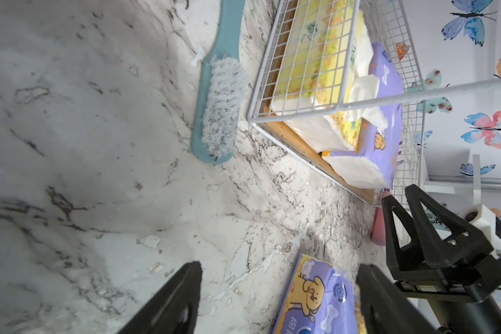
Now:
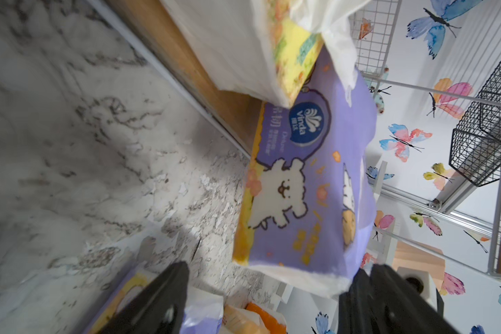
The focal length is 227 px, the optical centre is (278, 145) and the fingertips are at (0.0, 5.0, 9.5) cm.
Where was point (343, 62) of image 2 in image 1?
[373, 119]
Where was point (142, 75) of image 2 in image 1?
[286, 158]
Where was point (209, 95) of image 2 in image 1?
[313, 157]
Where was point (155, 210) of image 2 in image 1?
[301, 222]
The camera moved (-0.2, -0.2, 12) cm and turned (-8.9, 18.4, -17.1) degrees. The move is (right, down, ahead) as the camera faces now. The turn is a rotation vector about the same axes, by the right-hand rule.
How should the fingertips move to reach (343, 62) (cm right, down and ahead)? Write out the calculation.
Same point in image 1: (373, 119)
Lens distortion: small
Corrected for the turn = (373, 119) rotated by (8.9, -18.4, 17.1) degrees = (305, 103)
Parallax in y = 103 − 62 = 41 px
Pixels from centre = 103 − 145 = -42 px
Depth = (focal length × move down − pixels from centre × move ahead) ÷ parallax = (227 × (-0.2) − (-42) × 12) ÷ 41 = (-45.4 − (-504)) ÷ 41 = 458.6 ÷ 41 = 11.2 cm
Right of the camera ≈ 3.2 cm
Down from the camera ≈ -3.8 cm
Offset = (right, down, depth) − fingertips = (3.2, -3.8, 11.2) − (0.0, 5.0, 9.5) = (3.2, -8.8, 1.7) cm
Between the fingers? no
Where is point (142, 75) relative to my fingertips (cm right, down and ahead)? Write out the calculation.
Same point in image 1: (286, 158)
Lens distortion: small
Corrected for the turn = (286, 158) rotated by (8.9, -18.4, 17.1) degrees = (213, 113)
Parallax in x = 213 − 142 = 71 px
Pixels from centre = 213 − 278 = -65 px
Depth = (focal length × move right − pixels from centre × move ahead) ÷ parallax = (227 × (-0.2) − (-65) × 12) ÷ 71 = (-45.4 − (-780)) ÷ 71 = 734.6 ÷ 71 = 10.3 cm
Right of the camera ≈ -6.2 cm
Down from the camera ≈ -3.0 cm
Offset = (right, down, depth) − fingertips = (-6.2, -3.0, 10.3) − (0.0, 5.0, 9.5) = (-6.2, -8.0, 0.8) cm
Between the fingers? no
